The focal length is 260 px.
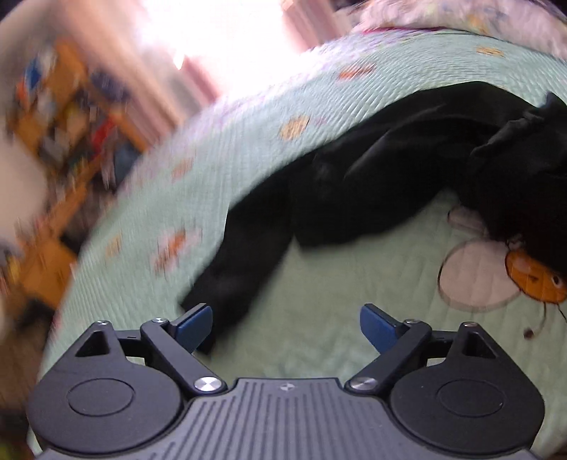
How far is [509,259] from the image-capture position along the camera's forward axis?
154mm

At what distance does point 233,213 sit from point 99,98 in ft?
7.243

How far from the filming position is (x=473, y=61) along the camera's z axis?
36.8 cm

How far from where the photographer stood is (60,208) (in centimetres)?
127.2

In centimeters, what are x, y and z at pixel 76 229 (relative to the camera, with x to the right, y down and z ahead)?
(-174.9, -12.4, 168.1)

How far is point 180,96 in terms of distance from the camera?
1.885m

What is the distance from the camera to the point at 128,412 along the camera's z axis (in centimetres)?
4.3

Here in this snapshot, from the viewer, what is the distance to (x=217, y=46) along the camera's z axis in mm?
1790

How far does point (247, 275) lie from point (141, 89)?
7.665 ft

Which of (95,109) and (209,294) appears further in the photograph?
(95,109)

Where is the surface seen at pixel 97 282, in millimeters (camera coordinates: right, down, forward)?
(-482, 96, 546)

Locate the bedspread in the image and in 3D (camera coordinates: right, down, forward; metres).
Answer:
(319, 283), at (0.030, 0.035, 0.239)

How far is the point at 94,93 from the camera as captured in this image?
145.9 cm

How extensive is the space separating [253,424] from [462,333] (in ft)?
0.263

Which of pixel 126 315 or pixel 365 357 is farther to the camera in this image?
pixel 126 315

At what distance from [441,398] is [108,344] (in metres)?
0.100

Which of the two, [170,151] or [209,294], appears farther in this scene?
[170,151]

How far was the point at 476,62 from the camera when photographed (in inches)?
14.22
